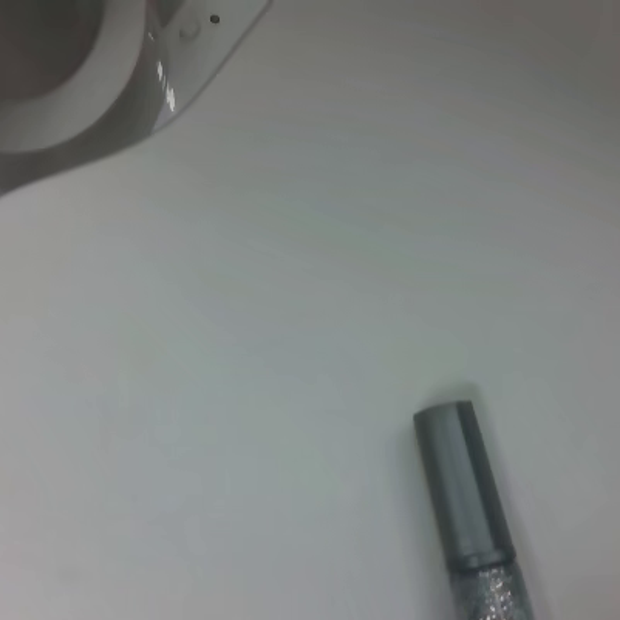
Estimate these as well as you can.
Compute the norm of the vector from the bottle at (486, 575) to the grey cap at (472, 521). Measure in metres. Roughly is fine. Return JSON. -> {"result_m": 0.01}
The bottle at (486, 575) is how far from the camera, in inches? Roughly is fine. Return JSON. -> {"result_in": 7}
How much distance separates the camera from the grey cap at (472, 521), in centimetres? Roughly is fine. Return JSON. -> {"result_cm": 19}
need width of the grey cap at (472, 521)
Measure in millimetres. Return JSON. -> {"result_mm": 13}
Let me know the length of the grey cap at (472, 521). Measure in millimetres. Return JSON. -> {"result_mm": 33}
